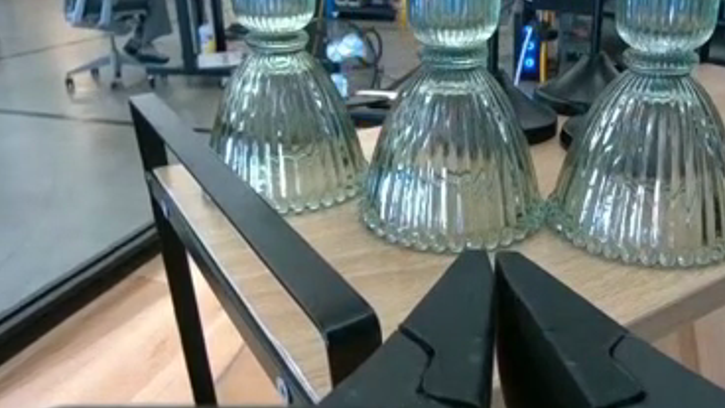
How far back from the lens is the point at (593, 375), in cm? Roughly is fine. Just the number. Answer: 6
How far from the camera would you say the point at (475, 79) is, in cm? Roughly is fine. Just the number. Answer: 20
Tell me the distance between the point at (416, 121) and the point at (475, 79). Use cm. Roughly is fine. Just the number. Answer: 2
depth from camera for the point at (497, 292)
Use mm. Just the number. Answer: 91
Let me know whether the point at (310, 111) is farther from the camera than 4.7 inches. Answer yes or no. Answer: yes
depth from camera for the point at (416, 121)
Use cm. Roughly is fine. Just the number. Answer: 20
